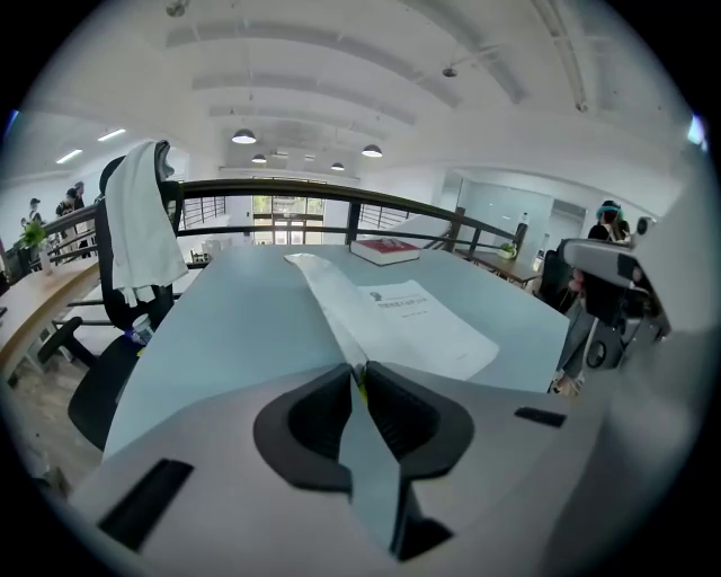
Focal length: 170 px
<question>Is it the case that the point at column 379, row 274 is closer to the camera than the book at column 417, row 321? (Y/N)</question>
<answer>N</answer>
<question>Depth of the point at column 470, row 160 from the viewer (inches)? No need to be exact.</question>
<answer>It's roughly 114 in from the lens.</answer>
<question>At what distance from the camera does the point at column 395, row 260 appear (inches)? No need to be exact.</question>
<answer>Looks like 25 in.</answer>
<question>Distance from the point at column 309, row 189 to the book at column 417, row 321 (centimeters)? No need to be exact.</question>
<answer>About 76 cm, straight-line.</answer>
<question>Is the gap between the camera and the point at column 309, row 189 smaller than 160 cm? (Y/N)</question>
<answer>Y</answer>
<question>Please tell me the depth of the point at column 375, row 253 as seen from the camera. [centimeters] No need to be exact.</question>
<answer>I'd estimate 58 cm.</answer>
